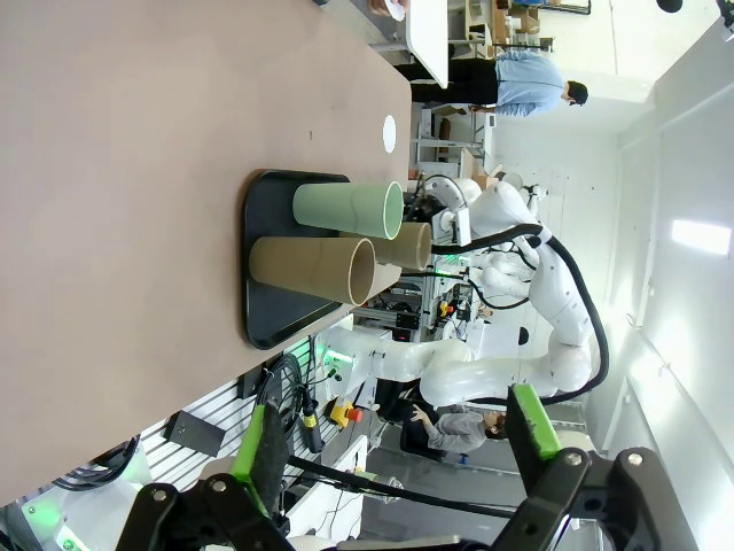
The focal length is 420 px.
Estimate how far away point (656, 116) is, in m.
3.434
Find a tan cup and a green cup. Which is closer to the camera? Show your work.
Tan cup: at (333, 269), depth ≈ 49.8 cm
Green cup: at (365, 209), depth ≈ 58.4 cm
Comparison: 49.8 < 58.4
Closer to the camera: tan cup
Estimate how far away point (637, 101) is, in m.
3.646
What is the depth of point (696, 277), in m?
2.695
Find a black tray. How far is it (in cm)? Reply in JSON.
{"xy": [276, 312], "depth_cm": 64.1}
